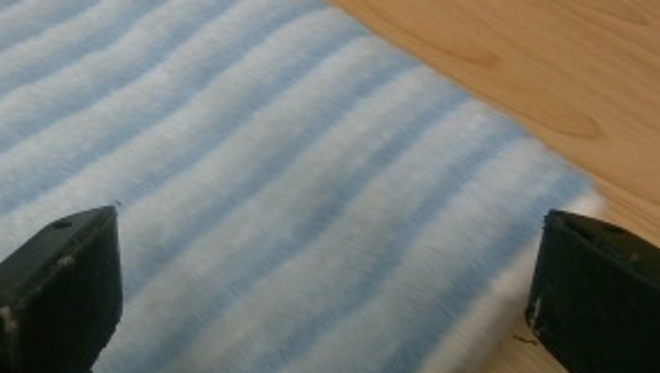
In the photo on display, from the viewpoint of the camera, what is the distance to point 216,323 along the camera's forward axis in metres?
0.114

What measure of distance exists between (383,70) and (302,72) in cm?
2.3

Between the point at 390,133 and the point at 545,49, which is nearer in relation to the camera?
the point at 390,133

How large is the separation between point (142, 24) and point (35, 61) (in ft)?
0.122

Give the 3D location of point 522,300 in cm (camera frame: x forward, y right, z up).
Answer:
(11.8, 4.3, -2.6)

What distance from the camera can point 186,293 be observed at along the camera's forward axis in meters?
0.117

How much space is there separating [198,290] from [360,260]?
3.9cm

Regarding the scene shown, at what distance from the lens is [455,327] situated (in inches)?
4.49

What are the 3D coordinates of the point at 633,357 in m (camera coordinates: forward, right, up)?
(0.074, 0.042, -0.024)

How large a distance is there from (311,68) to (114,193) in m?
0.065

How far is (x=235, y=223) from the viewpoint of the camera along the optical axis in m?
0.126

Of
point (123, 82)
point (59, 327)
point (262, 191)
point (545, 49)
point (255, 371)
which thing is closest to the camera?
point (59, 327)

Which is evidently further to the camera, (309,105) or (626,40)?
(626,40)

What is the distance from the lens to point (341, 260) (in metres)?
0.120

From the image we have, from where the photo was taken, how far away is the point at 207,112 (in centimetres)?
14.4

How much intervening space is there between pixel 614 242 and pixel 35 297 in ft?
0.277

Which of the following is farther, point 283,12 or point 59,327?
point 283,12

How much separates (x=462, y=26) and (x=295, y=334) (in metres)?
0.139

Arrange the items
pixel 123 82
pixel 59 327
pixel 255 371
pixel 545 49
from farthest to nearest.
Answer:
1. pixel 545 49
2. pixel 123 82
3. pixel 255 371
4. pixel 59 327

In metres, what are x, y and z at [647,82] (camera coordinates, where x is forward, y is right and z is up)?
(0.190, 0.110, 0.036)

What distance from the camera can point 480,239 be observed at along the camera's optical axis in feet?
0.390

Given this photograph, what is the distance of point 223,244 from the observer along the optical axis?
12.3 cm

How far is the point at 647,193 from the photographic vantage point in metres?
0.162
